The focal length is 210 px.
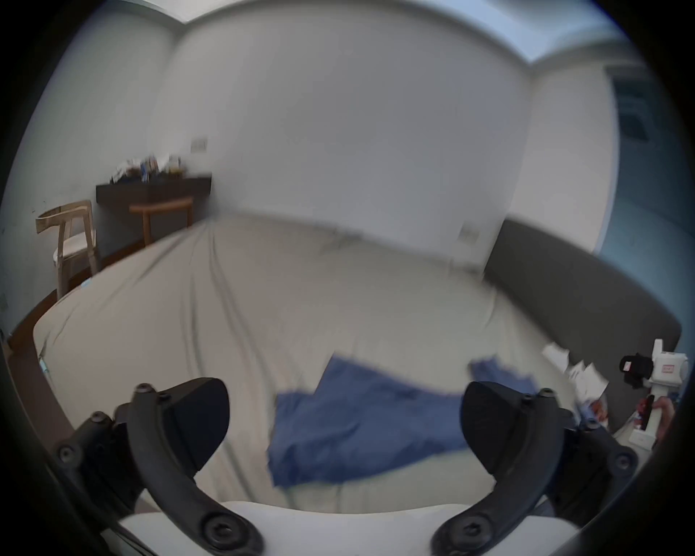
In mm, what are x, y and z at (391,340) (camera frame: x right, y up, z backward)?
(121, -167, -541)

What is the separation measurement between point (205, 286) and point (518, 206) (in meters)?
1.908

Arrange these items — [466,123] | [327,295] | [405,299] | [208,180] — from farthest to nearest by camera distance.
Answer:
[208,180]
[466,123]
[405,299]
[327,295]

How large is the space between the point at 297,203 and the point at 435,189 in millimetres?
959

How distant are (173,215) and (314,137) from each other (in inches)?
40.73

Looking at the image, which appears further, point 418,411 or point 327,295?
point 327,295

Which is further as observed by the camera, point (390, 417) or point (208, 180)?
point (208, 180)

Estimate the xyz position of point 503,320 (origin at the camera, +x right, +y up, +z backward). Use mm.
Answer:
(761, -203, -807)

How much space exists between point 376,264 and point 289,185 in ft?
2.723

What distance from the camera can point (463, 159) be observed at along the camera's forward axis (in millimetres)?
1130

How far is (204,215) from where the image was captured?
4.493 feet

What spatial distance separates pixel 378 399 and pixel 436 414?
13.0cm

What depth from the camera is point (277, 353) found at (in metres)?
0.407

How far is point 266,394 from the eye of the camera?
1.038 feet

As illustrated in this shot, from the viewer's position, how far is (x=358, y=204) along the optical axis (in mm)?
1324

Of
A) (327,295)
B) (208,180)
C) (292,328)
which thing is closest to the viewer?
(292,328)

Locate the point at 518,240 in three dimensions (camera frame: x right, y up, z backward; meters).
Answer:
(1.165, 0.264, -1.080)

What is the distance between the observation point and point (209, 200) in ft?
4.323

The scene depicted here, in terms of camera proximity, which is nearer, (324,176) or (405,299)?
(405,299)

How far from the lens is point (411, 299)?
0.780 metres

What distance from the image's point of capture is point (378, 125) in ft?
3.548

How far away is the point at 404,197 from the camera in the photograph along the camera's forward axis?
1.288 meters

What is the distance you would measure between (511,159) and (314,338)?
1800 mm
